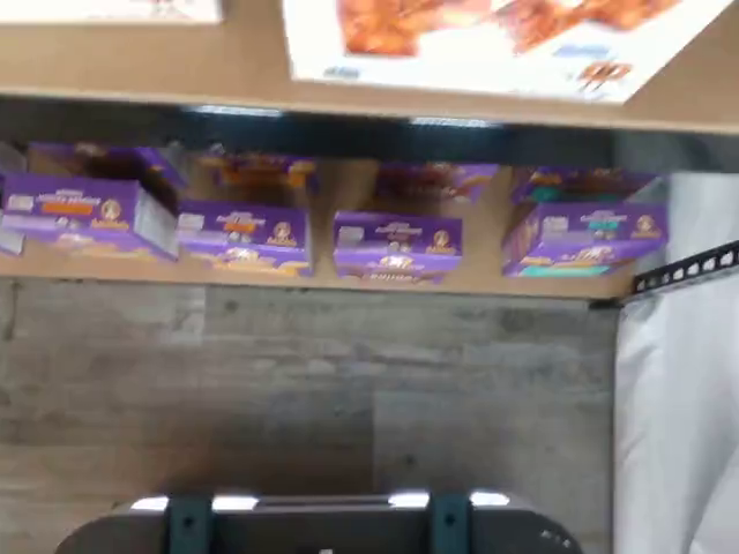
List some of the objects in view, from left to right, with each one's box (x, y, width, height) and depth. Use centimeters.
1. purple snack box: [0, 174, 178, 86]; 73.5 cm
2. purple snack box: [0, 143, 27, 113]; 90.1 cm
3. purple snack box: [31, 143, 158, 46]; 85.2 cm
4. purple snack box: [178, 201, 134, 75]; 74.1 cm
5. purple snack box: [201, 152, 118, 42]; 86.5 cm
6. white food box: [283, 0, 449, 104]; 25.2 cm
7. purple snack box: [334, 212, 128, 72]; 74.7 cm
8. purple snack box: [375, 163, 124, 39]; 86.9 cm
9. purple snack box: [503, 203, 166, 74]; 75.9 cm
10. purple snack box: [512, 166, 148, 37]; 87.8 cm
11. white curtain: [614, 174, 125, 380]; 95.7 cm

